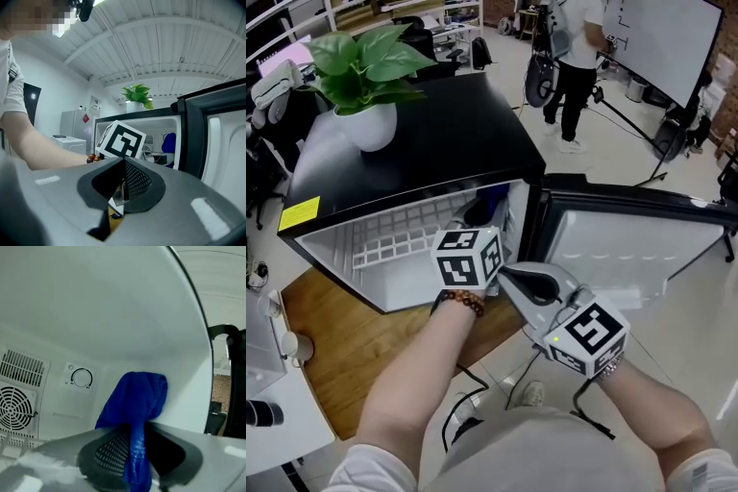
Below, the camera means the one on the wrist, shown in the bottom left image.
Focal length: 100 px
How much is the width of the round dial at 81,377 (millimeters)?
44 millimeters
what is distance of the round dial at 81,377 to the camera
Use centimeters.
18.8 centimeters
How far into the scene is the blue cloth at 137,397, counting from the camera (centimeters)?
10.7 centimeters
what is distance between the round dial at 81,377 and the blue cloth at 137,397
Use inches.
5.7 inches
